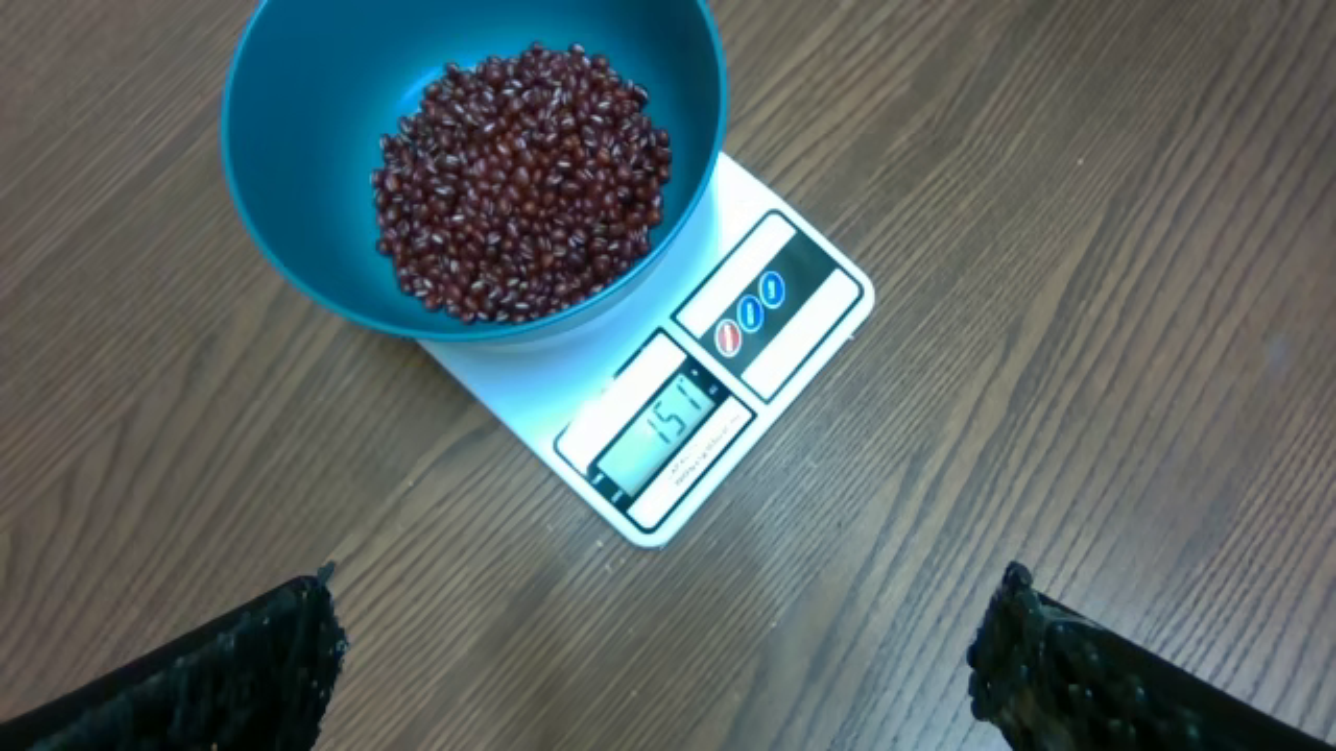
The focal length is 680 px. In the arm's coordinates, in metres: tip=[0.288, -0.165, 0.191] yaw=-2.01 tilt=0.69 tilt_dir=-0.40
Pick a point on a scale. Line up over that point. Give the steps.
Scale: at (641, 397)
Where the gripper would land: (684, 562)
Gap right in the image ≈ -0.017 m
Gap up in the image ≈ 0.067 m
Image right, in the arm's axes = (cos(yaw), sin(yaw)) = (cos(-2.01), sin(-2.01)) = (-0.425, -0.905)
Image up, in the arm's axes = (-sin(yaw), cos(yaw)) = (0.905, -0.425)
Move = gap right × image right + gap up × image up = -0.017 × (-0.425, -0.905) + 0.067 × (0.905, -0.425) = (0.068, -0.013) m
Target = tip + move = (0.288, -0.165) + (0.068, -0.013) = (0.356, -0.178) m
Distance to move = √(0.068² + (-0.013)²) = 0.069 m
Lined up to begin with (within 0.02 m)? 0.069 ≥ 0.02, so no
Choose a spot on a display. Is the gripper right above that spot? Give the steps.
Display: at (656, 434)
Where the gripper would land: (684, 562)
Gap right in the image ≈ -0.011 m
Gap up in the image ≈ 0.052 m
Image right, in the arm's axes = (cos(yaw), sin(yaw)) = (cos(-2.01), sin(-2.01)) = (-0.425, -0.905)
Image up, in the arm's axes = (-sin(yaw), cos(yaw)) = (0.905, -0.425)
Move = gap right × image right + gap up × image up = -0.011 × (-0.425, -0.905) + 0.052 × (0.905, -0.425) = (0.052, -0.012) m
Target = tip + move = (0.288, -0.165) + (0.052, -0.012) = (0.340, -0.177) m
Distance to move = √(0.052² + (-0.012)²) = 0.053 m
Lined up (within 0.02 m)? 0.053 ≥ 0.02, so no
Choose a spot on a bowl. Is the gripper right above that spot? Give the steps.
Bowl: at (337, 63)
Where the gripper would land: (684, 562)
Gap right in the image ≈ -0.133 m
Gap up in the image ≈ 0.187 m
Image right, in the arm's axes = (cos(yaw), sin(yaw)) = (cos(-2.01), sin(-2.01)) = (-0.425, -0.905)
Image up, in the arm's axes = (-sin(yaw), cos(yaw)) = (0.905, -0.425)
Move = gap right × image right + gap up × image up = -0.133 × (-0.425, -0.905) + 0.187 × (0.905, -0.425) = (0.226, 0.041) m
Target = tip + move = (0.288, -0.165) + (0.226, 0.041) = (0.514, -0.124) m
Distance to move = √(0.226² + 0.041²) = 0.230 m
Lined up (within 0.02 m)? 0.230 ≥ 0.02, so no
